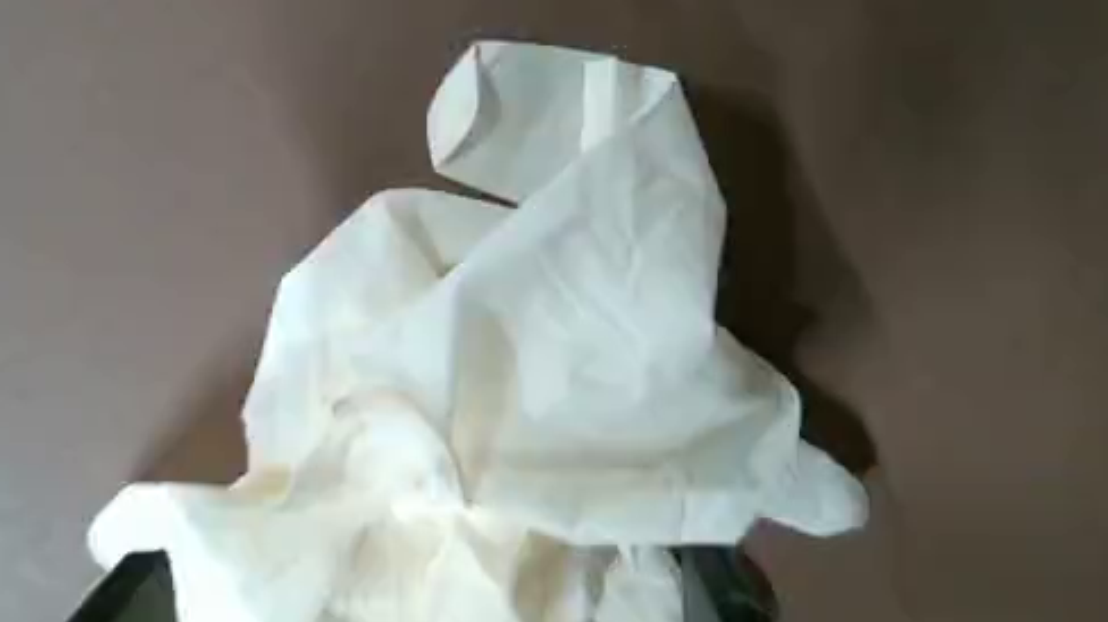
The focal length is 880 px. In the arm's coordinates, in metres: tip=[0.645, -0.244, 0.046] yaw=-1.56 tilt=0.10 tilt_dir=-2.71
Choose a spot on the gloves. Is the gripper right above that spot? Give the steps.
Gloves: pixel (482, 405)
Going straight down, the gripper lands at: (436, 534)
Offset right in the image ≈ 0.008 m
Offset up in the image ≈ 0.028 m
Image right, in the arm's axes = (cos(yaw), sin(yaw)) = (cos(-1.56), sin(-1.56)) = (0.011, -1.000)
Image up, in the arm's axes = (-sin(yaw), cos(yaw)) = (1.000, 0.011)
Move = offset right × image right + offset up × image up = 0.008 × (0.011, -1.000) + 0.028 × (1.000, 0.011) = (0.028, -0.008) m
Goal = tip + move = (0.645, -0.244) + (0.028, -0.008) = (0.673, -0.252) m
Distance to move = √(0.028² + (-0.008)²) = 0.029 m
Lined up (within 0.02 m)? 0.029 ≥ 0.02, so no
